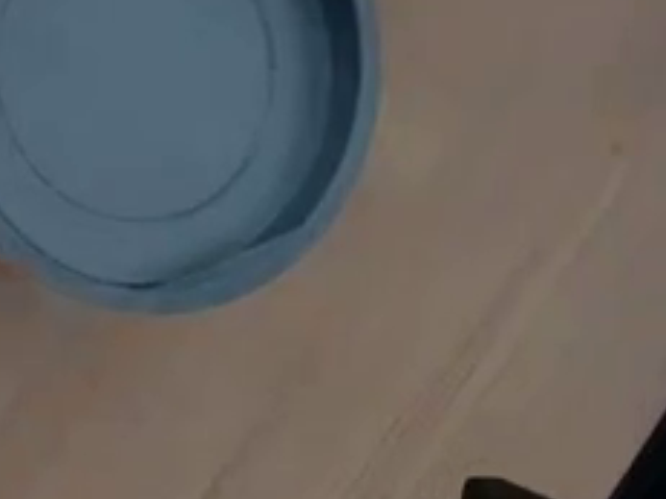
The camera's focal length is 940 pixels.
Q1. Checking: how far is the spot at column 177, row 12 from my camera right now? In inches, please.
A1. 5in

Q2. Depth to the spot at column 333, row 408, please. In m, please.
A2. 0.21m

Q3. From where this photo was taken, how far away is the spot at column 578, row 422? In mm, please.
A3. 256mm

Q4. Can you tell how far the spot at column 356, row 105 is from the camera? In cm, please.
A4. 14cm

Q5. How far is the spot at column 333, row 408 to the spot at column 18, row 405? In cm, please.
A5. 7cm

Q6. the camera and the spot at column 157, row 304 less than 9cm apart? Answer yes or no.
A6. no

